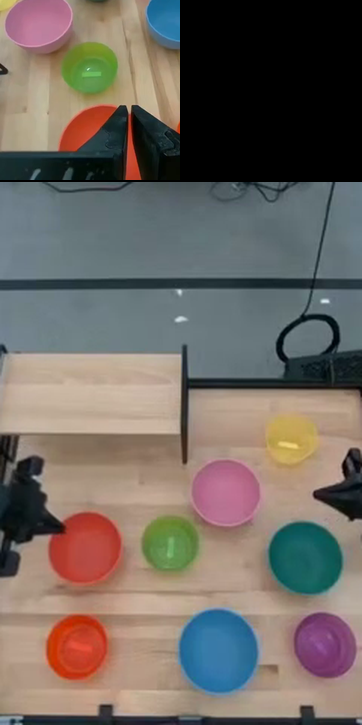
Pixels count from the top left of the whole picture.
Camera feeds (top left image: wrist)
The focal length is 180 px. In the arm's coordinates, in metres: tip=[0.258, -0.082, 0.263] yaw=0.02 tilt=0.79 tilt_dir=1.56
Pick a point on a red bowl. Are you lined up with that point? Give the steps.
Red bowl: at (74, 132)
Spot straight below the gripper: (116, 150)
Gap right in the picture: about -0.077 m
Gap up in the picture: about 0.027 m
Picture right, in the arm's axes = (cos(yaw), sin(yaw)) = (cos(0.02), sin(0.02)) = (1.000, 0.020)
Picture up, in the arm's axes = (-sin(yaw), cos(yaw)) = (-0.020, 1.000)
Move = gap right * picture right + gap up * picture up = -0.077 * (1.000, 0.020) + 0.027 * (-0.020, 1.000) = (-0.078, 0.025) m
Target = tip + move = (0.258, -0.082) + (-0.078, 0.025) = (0.180, -0.057) m
Distance to move = sqrt((-0.078)^2 + 0.025^2) = 0.082 m
Lined up (within 0.02 m)? 0.082 >= 0.02, so no
